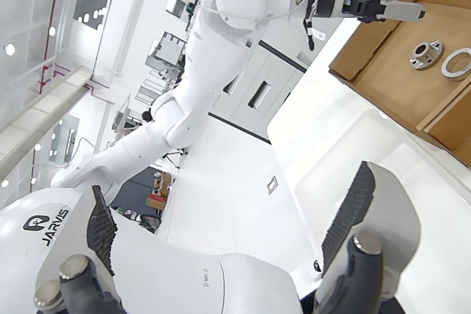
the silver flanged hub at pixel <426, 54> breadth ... 61 millimeters
